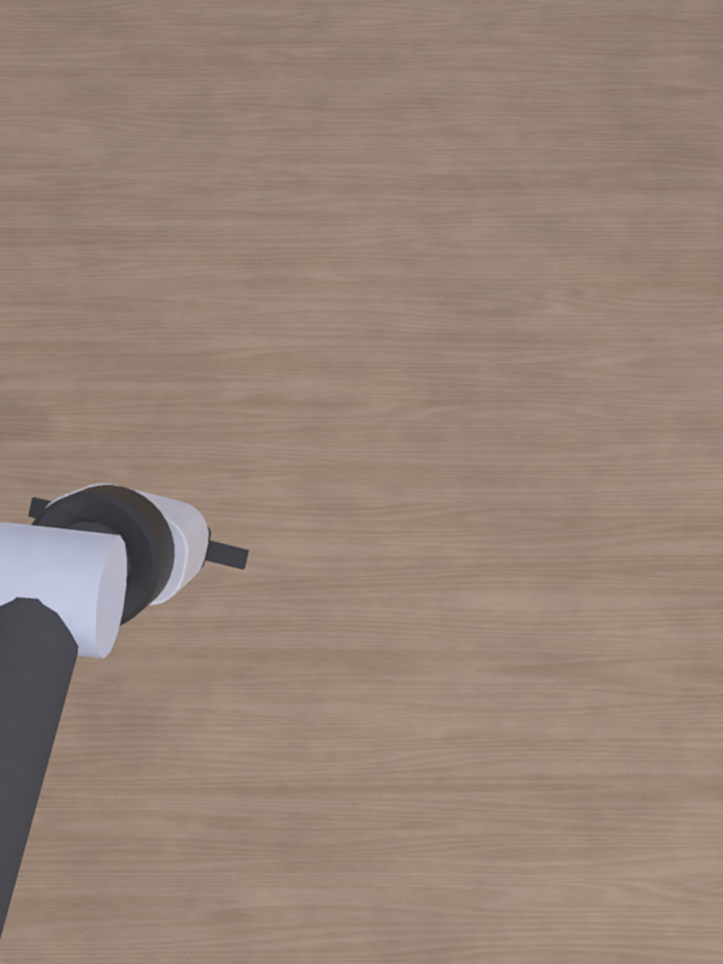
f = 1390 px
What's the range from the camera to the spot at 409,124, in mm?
1218 mm
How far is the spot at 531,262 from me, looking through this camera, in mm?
1137 mm
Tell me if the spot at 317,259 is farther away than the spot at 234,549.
Yes
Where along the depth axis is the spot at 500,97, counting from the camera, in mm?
1238 mm
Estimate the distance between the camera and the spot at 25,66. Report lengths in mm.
1250 mm
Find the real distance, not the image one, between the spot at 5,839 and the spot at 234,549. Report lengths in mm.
274 mm
